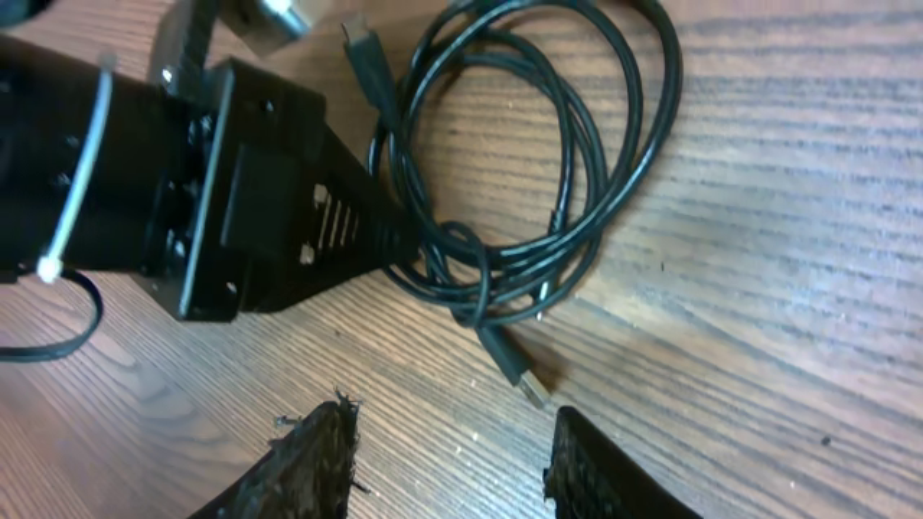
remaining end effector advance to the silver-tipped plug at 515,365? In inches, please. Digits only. 3.2
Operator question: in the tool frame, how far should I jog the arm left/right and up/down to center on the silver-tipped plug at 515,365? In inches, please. right 0.9; down 1.8
